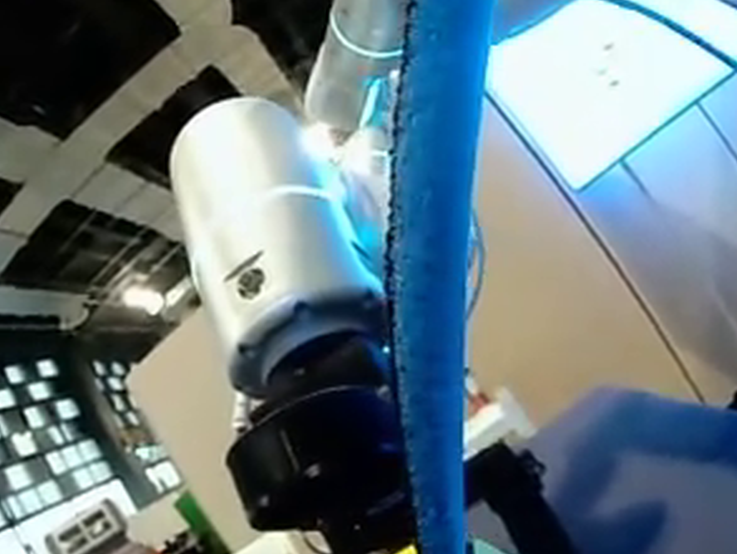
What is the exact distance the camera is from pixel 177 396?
2559mm

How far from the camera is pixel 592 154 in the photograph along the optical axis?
5.687 ft

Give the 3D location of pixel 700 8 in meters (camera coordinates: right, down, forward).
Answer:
(1.065, -0.961, 1.384)

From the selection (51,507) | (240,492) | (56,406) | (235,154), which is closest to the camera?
(240,492)

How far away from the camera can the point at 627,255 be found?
6.496 ft

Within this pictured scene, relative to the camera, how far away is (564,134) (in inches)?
70.71

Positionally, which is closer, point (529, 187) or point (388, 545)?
point (388, 545)

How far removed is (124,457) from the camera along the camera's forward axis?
6898 mm

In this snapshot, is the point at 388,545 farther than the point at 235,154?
No

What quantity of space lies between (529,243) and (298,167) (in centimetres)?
188.8

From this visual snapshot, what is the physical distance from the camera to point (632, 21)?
1.52 m

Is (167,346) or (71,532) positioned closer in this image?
(167,346)

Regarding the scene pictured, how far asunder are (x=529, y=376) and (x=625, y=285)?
0.54m

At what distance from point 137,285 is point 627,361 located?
22.692 feet

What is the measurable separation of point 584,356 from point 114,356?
720.2cm

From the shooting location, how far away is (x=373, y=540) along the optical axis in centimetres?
22.0

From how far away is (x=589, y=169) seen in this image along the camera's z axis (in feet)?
5.76

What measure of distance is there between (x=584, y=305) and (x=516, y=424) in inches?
25.41

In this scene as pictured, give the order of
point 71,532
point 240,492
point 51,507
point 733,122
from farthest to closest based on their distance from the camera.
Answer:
point 51,507 → point 71,532 → point 733,122 → point 240,492

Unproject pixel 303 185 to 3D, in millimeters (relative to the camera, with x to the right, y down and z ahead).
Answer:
(-37, -51, 291)

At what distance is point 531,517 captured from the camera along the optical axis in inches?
7.58

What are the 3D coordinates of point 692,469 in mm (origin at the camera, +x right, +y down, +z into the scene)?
(292, 172, 394)

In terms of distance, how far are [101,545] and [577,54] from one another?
383.5 cm
